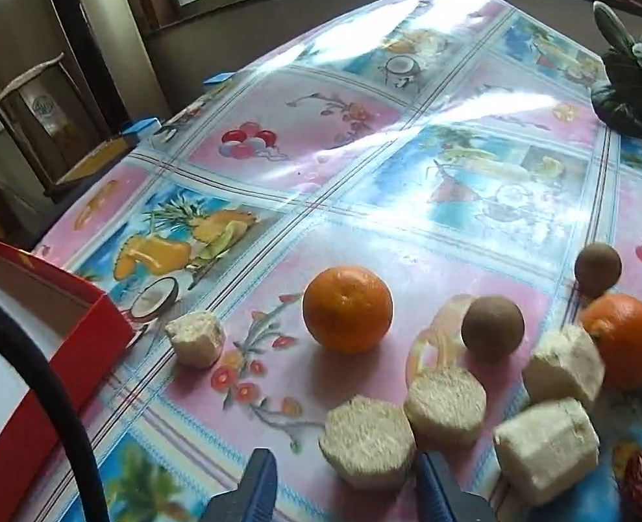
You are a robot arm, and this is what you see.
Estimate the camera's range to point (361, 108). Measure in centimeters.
The range from the camera to point (361, 108) is 31.2 centimeters.
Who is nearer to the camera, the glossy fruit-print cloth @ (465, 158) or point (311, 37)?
Weighing the glossy fruit-print cloth @ (465, 158) against point (311, 37) for camera distance, the nearer is the glossy fruit-print cloth @ (465, 158).
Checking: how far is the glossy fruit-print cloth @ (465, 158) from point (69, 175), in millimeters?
The direct distance between the glossy fruit-print cloth @ (465, 158) and point (69, 175) works out to 1617 millimeters.
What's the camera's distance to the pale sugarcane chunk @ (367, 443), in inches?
Measured from the camera, the pale sugarcane chunk @ (367, 443) is 4.2 inches away.
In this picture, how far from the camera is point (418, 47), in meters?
Point (418, 47) has a depth from the camera of 0.350 meters.
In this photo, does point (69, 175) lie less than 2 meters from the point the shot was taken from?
Yes.
